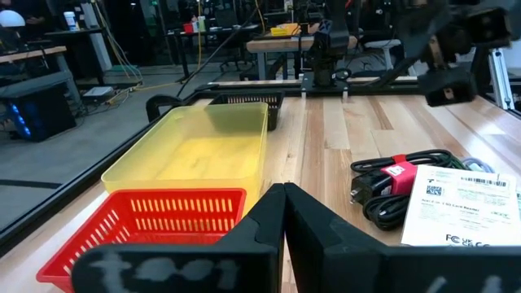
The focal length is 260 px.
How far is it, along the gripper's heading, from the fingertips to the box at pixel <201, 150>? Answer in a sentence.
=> The fingertips would draw level with the box at pixel <201, 150> after a forward move of 360 mm.
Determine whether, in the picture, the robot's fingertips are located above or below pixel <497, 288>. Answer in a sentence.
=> In the picture, the robot's fingertips are above pixel <497, 288>.
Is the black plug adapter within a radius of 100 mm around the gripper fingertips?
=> No.
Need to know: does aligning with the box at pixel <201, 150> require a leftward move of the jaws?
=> Yes.
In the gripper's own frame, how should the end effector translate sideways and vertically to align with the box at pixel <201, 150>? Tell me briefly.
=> Go 124 mm to the left and 114 mm down.
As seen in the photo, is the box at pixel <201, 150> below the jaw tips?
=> No.
